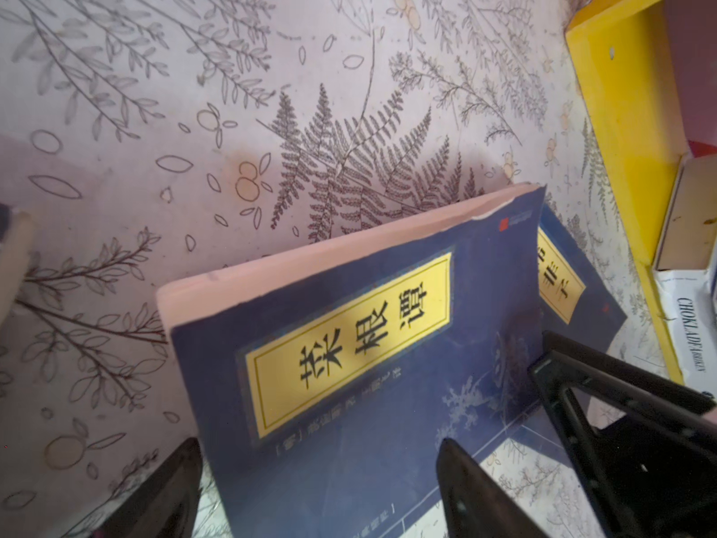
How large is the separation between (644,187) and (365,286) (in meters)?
0.39

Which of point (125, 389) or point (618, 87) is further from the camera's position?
point (618, 87)

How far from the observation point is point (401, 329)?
0.367ft

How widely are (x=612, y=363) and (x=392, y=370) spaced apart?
0.12 metres

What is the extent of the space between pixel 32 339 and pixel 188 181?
0.192 ft

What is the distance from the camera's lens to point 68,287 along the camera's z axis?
7.4cm

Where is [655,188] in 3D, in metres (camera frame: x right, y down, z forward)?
(0.313, -0.079, 0.371)

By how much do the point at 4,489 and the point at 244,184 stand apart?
0.341 ft

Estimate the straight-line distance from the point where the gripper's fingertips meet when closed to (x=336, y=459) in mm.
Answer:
14

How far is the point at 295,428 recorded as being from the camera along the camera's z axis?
0.289 feet

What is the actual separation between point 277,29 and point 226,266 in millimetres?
84

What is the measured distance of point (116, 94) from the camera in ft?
0.26

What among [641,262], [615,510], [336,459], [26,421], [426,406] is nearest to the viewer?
[26,421]

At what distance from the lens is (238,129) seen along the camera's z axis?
0.336 feet

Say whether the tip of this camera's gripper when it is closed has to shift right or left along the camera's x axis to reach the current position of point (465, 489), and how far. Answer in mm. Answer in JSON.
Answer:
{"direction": "right", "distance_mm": 40}

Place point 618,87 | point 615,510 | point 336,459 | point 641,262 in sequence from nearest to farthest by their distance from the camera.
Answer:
point 336,459 → point 615,510 → point 618,87 → point 641,262

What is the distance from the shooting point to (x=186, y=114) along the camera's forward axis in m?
0.09

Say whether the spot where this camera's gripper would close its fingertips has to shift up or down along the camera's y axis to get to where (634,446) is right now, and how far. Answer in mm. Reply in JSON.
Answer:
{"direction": "down", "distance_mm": 24}

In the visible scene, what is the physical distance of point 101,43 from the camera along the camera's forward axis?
0.08m

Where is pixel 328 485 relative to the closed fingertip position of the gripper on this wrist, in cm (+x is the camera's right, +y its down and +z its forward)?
(0.2, 1.5, 1.0)

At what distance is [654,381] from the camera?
0.16 metres

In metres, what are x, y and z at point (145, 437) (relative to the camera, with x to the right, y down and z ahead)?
(-0.067, 0.049, 0.084)

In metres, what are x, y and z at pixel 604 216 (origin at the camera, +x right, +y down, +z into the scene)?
(0.228, -0.045, 0.319)

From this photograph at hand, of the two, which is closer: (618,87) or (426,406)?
(426,406)

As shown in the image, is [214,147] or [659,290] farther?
[659,290]

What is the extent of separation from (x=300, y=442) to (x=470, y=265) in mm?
93

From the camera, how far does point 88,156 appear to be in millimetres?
76
